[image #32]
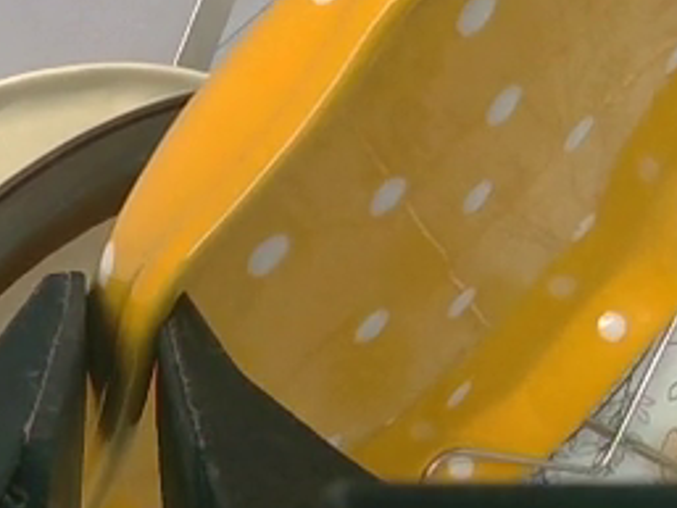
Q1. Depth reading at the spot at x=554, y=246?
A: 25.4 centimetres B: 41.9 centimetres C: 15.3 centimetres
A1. A: 25.4 centimetres

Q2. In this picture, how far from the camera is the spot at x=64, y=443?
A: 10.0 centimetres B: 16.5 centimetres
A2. A: 10.0 centimetres

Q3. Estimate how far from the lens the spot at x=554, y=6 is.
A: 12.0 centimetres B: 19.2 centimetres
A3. B: 19.2 centimetres

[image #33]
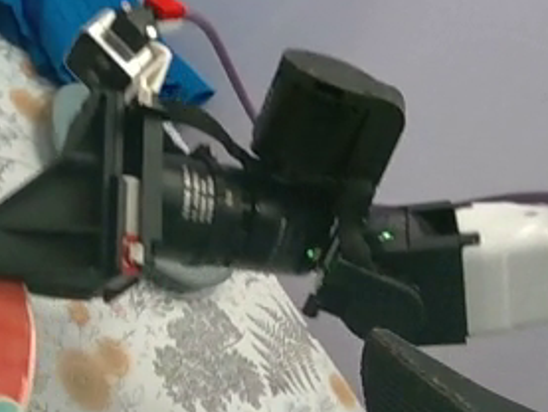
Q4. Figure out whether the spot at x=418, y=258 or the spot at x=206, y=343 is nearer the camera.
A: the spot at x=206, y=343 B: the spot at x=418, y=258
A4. B: the spot at x=418, y=258

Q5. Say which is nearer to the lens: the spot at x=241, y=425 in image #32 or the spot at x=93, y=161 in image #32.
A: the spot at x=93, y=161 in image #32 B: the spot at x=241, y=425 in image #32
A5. B: the spot at x=241, y=425 in image #32

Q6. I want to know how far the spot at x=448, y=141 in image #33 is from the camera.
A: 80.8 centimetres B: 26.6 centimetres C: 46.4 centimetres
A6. A: 80.8 centimetres

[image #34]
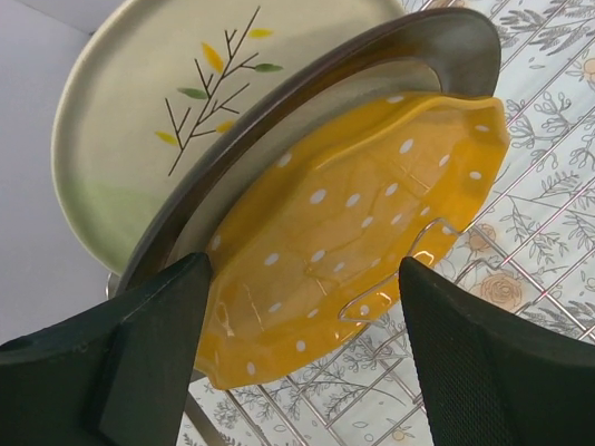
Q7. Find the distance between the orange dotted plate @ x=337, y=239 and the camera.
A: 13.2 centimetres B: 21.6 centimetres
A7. B: 21.6 centimetres

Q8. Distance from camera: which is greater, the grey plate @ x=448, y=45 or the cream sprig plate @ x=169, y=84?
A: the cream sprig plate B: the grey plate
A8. A: the cream sprig plate

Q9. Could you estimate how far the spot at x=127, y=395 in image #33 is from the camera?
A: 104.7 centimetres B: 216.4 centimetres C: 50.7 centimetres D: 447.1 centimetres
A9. C: 50.7 centimetres

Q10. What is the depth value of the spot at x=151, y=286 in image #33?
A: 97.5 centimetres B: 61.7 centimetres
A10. B: 61.7 centimetres

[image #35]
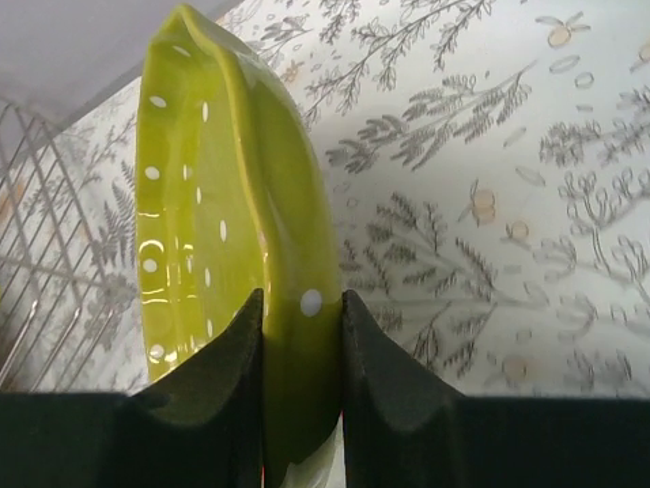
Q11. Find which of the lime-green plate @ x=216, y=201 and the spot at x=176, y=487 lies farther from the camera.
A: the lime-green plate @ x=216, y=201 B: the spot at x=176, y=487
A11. A: the lime-green plate @ x=216, y=201

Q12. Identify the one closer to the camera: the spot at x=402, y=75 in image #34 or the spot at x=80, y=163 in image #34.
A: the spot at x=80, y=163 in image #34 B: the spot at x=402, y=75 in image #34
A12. B: the spot at x=402, y=75 in image #34

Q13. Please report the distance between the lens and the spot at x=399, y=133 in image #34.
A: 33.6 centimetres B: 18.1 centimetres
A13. B: 18.1 centimetres

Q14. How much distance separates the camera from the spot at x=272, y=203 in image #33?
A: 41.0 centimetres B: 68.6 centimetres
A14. A: 41.0 centimetres

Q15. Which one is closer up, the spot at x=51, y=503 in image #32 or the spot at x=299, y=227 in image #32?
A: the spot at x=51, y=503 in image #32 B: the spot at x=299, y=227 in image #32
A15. A: the spot at x=51, y=503 in image #32

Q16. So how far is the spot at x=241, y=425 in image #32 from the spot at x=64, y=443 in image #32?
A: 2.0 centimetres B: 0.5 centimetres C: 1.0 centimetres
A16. A: 2.0 centimetres

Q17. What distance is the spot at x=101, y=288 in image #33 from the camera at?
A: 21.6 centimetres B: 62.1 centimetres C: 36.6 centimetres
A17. C: 36.6 centimetres

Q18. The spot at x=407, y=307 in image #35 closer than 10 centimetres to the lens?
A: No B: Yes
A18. A: No

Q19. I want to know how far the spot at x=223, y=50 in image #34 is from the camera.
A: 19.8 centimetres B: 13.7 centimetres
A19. A: 19.8 centimetres

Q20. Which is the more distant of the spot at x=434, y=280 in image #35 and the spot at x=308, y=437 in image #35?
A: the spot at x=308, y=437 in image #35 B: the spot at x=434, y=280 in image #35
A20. B: the spot at x=434, y=280 in image #35

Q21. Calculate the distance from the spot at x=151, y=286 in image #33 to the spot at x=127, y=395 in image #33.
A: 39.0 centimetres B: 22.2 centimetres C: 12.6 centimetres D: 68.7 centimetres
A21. C: 12.6 centimetres

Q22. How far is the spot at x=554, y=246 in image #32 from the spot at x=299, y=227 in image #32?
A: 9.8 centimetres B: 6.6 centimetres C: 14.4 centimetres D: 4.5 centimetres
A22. A: 9.8 centimetres

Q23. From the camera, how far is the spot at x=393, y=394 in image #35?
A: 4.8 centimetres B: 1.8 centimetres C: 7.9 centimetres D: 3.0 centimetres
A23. C: 7.9 centimetres

